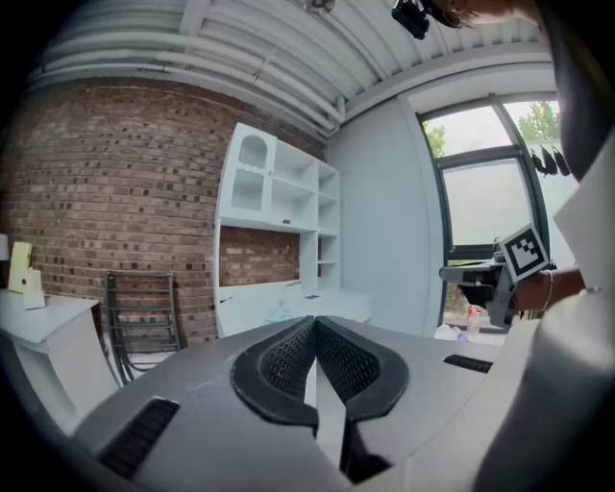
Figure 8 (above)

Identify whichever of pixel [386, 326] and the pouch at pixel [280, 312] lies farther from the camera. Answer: pixel [386, 326]
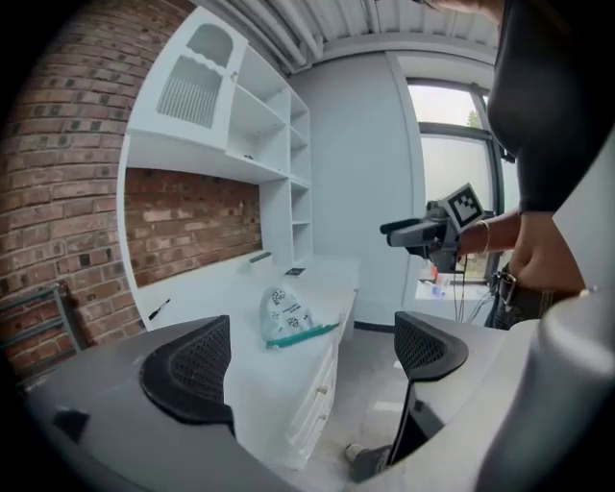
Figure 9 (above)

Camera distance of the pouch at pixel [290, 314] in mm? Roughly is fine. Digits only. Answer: 353
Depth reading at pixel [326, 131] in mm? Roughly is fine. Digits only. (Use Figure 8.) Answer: 1504
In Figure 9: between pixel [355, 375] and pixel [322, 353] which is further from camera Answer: pixel [355, 375]
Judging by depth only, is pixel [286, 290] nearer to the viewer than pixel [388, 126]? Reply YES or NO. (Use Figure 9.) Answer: YES
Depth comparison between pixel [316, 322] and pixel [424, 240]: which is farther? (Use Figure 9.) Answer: pixel [316, 322]
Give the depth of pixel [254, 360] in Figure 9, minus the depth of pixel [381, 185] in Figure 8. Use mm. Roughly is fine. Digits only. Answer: -953
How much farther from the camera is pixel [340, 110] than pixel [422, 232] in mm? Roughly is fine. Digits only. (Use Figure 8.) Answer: 304
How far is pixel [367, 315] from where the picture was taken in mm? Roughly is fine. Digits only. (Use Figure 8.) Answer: 1032
